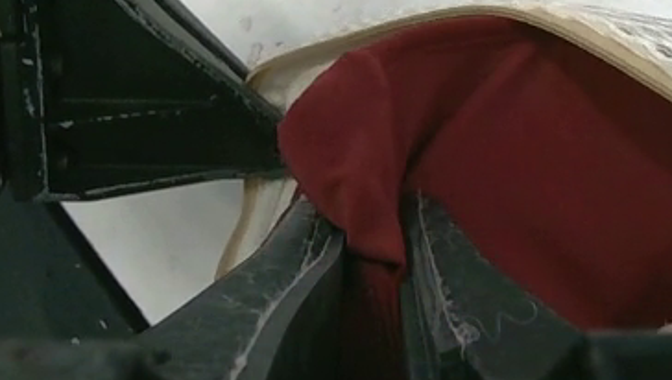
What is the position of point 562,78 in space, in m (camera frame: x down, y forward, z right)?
(-0.023, 0.159, 0.046)

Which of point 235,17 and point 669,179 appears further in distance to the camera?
point 235,17

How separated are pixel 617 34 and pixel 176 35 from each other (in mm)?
124

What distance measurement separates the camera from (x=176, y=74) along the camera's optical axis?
234 mm

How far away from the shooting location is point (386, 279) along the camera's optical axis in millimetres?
114

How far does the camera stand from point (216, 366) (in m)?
0.074

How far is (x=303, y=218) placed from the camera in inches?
4.97

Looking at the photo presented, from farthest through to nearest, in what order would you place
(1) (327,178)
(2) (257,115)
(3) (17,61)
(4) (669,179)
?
(2) (257,115), (3) (17,61), (4) (669,179), (1) (327,178)

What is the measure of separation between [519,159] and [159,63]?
4.63 inches

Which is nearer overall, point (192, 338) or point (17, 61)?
point (192, 338)

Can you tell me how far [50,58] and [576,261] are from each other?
14.7 cm

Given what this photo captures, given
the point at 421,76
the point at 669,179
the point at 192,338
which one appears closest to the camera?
the point at 192,338

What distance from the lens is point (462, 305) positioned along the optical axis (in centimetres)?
9.1

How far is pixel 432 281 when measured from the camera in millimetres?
99

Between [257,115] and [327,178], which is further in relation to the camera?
[257,115]

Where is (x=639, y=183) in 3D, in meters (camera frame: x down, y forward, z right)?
(-0.001, 0.164, 0.063)

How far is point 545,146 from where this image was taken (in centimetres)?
15.8

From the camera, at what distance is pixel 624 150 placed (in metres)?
0.163

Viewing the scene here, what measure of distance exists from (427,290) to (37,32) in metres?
0.152

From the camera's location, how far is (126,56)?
0.746 feet

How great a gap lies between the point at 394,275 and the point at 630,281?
0.075m

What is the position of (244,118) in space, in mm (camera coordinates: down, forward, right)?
(-22, 247, -28)
